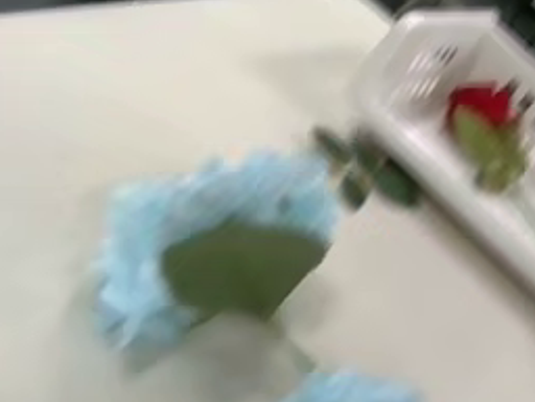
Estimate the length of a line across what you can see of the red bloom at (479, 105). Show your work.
Actual size ≈ 7.3 cm
Opposite edges: (448, 105), (513, 105)
Size in pixels = 513 - 448 = 65 px
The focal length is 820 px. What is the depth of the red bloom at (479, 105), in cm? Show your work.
Distance = focal length · actual size / size in pixels = 820 · 7.3 / 65 = 92.1 cm
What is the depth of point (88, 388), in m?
0.410
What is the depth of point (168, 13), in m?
0.763
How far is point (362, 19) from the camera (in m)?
1.080
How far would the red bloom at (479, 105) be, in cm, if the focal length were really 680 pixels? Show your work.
Distance = focal length · actual size / size in pixels = 680 · 7.3 / 65 = 76.4 cm
